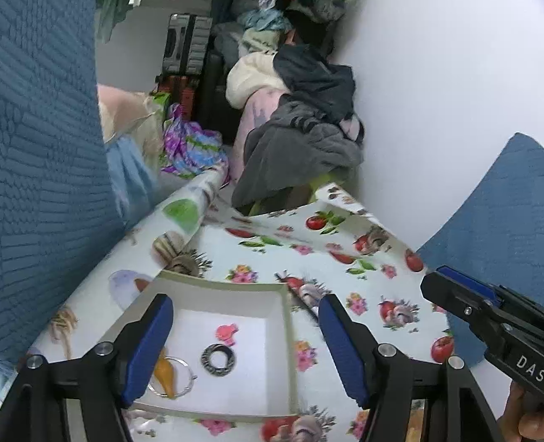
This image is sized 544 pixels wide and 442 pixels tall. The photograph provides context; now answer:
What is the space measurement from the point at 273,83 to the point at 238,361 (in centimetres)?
108.1

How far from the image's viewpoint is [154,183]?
60.5 centimetres

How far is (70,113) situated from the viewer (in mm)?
222

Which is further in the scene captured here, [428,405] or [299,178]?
[299,178]

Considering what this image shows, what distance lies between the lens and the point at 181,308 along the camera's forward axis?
374 millimetres

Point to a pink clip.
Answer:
(226, 332)

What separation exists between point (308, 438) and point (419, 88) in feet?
3.37

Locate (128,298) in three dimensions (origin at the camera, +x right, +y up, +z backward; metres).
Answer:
(-0.153, -0.083, -0.238)

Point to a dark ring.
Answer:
[218, 359]

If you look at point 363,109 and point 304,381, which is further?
point 363,109

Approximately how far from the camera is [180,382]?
0.29 meters

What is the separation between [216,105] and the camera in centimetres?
140.7

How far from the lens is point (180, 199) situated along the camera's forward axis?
1.589 feet

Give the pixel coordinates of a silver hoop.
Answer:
(181,378)

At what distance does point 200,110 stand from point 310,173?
1002mm

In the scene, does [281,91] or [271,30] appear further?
[271,30]

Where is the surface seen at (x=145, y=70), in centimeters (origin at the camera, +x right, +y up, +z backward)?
(-101.5, 128.1, -169.9)

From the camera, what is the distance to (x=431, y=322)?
1.577ft

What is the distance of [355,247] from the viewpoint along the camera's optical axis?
0.71 m

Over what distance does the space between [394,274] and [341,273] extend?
17.3 centimetres
